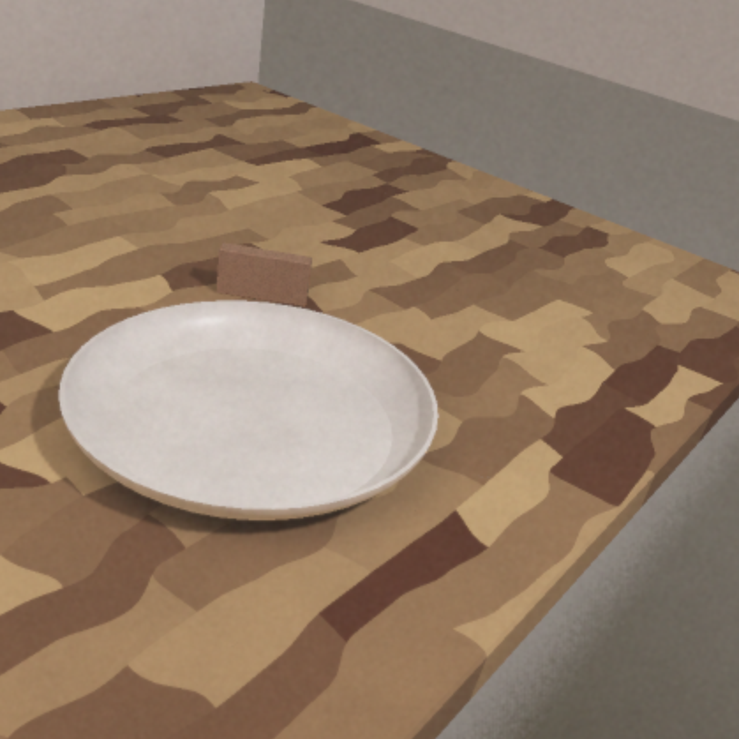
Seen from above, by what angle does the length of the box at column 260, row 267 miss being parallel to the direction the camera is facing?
89 degrees
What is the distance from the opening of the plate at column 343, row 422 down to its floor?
2.5 cm
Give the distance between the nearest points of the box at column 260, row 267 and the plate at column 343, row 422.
5.4 cm
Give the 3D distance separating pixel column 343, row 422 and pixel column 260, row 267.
17.8 cm
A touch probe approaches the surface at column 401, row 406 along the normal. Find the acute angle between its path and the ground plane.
54 degrees
